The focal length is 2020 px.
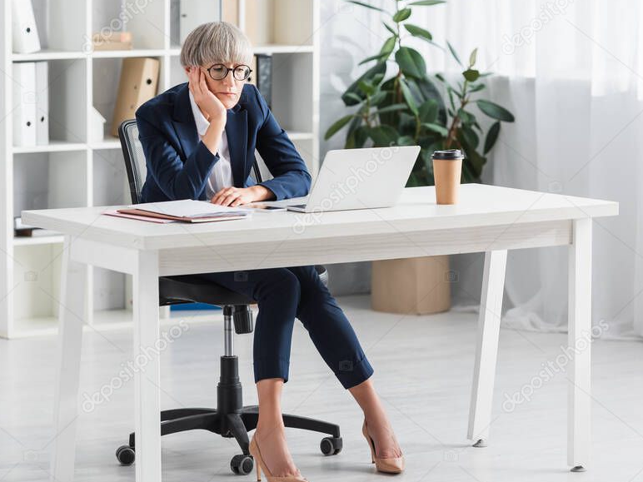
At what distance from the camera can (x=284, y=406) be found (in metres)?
6.05

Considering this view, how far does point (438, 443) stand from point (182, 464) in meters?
0.73

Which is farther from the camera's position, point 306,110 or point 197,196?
point 306,110

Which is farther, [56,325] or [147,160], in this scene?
[56,325]

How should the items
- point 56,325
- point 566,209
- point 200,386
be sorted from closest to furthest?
point 566,209, point 200,386, point 56,325

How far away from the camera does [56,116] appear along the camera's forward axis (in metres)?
7.98

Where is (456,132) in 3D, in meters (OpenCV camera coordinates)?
(0.56, -0.45, 8.36)

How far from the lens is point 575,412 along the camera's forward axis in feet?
16.5

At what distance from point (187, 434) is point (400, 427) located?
23.5 inches

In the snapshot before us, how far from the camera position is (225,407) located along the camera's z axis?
208 inches

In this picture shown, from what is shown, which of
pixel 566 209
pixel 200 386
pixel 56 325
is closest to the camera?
pixel 566 209

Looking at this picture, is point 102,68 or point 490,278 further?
point 102,68

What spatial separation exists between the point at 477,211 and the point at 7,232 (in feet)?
10.6

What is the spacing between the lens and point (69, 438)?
474cm

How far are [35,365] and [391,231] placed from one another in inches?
106

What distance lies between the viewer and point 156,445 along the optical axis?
418cm

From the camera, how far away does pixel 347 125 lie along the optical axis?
29.8ft

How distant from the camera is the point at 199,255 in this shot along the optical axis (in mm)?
4254

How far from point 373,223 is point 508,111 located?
3871 millimetres

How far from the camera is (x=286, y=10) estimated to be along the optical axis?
8.53 metres

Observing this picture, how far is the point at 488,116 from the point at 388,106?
1.54 feet

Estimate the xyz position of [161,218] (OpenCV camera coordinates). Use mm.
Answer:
(-344, -49, 4369)

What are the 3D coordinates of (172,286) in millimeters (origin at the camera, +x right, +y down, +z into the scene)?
(-370, 114, 5029)
